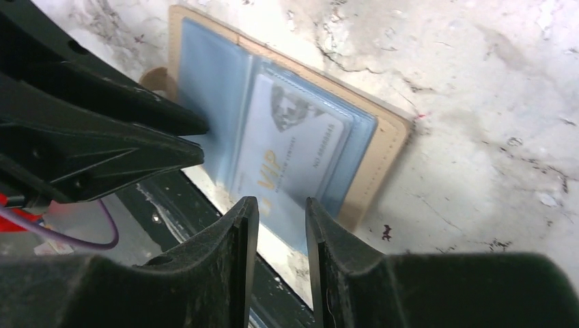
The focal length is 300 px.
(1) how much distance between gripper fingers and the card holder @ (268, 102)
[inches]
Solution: around 2.1 inches
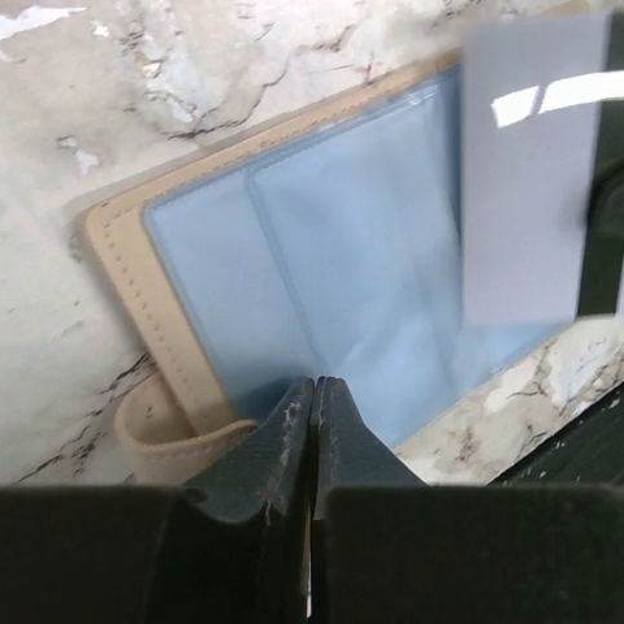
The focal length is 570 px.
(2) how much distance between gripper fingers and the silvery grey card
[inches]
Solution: around 4.1 inches
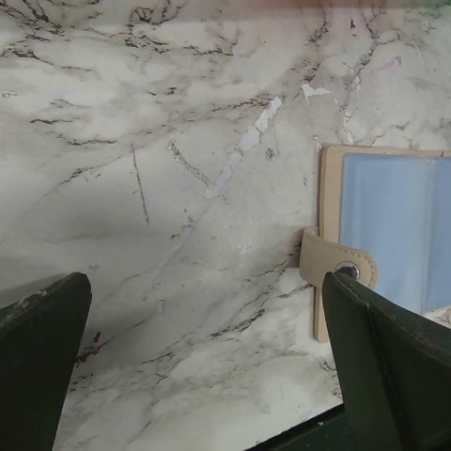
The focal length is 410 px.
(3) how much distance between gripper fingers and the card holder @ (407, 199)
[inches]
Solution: around 5.7 inches
